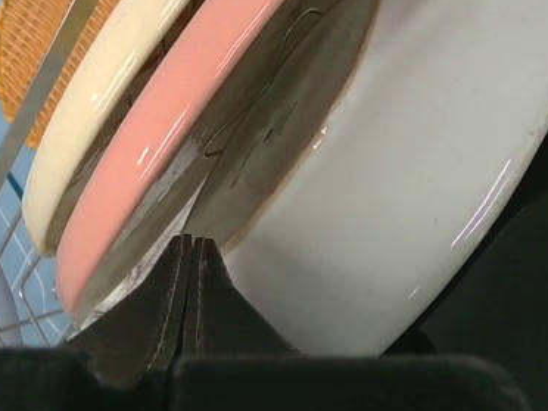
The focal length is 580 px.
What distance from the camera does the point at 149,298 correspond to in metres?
0.10

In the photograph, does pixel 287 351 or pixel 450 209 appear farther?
pixel 450 209

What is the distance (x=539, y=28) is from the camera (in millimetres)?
131

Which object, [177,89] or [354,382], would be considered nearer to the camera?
[354,382]

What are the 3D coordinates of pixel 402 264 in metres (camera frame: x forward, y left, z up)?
(0.132, -0.028, -0.013)

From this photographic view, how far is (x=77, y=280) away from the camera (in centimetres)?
15.3

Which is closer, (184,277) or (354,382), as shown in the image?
(354,382)

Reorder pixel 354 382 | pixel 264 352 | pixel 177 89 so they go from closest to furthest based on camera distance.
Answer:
pixel 354 382, pixel 264 352, pixel 177 89

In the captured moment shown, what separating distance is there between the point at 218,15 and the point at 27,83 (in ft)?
1.27

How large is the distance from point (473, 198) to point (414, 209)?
0.01 m

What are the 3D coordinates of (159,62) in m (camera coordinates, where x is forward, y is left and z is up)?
(0.138, 0.028, 0.035)

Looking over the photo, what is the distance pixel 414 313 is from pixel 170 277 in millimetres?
54

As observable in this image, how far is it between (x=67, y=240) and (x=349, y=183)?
7.5 cm

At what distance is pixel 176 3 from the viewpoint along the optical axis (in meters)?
0.13

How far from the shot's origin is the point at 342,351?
0.13 metres

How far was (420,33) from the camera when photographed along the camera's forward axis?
0.15m

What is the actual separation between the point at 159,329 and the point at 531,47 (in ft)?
0.33

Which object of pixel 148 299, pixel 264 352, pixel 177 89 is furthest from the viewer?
pixel 177 89

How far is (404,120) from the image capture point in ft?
0.46

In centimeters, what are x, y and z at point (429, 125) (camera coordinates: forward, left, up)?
(13.6, -3.6, 1.8)

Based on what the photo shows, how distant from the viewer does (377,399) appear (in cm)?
3.3

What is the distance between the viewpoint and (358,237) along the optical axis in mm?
138

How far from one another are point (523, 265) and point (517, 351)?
0.02m
